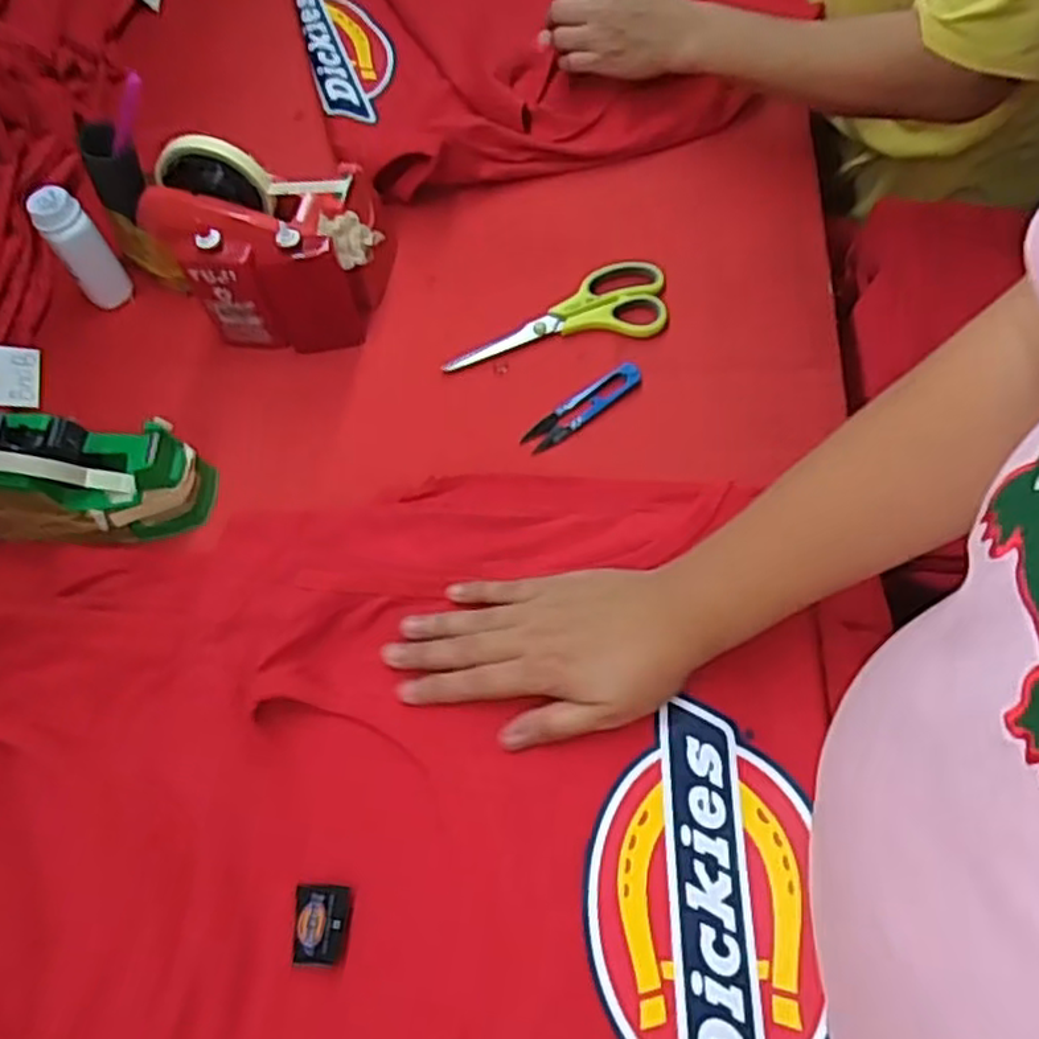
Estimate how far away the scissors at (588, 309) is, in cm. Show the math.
Edge pixels: (443, 365), (668, 324)
Actual size across the view ≈ 18.3 cm
Size in pixels = √((668 − 443)² + (365 − 324)²) = 229 px
Focal length ≈ 860 px
Distance from the camera = focal length × actual size ÷ size in pixels = 860 × 18.3 ÷ 229 = 68.7 cm
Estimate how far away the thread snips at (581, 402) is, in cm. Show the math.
Edge pixels: (522, 444), (635, 364)
Actual size across the view ≈ 10.4 cm
Size in pixels = √((635 − 522)² + (444 − 364)²) = 138 px
Distance from the camera = focal length × actual size ÷ size in pixels = 860 × 10.4 ÷ 138 = 64.8 cm
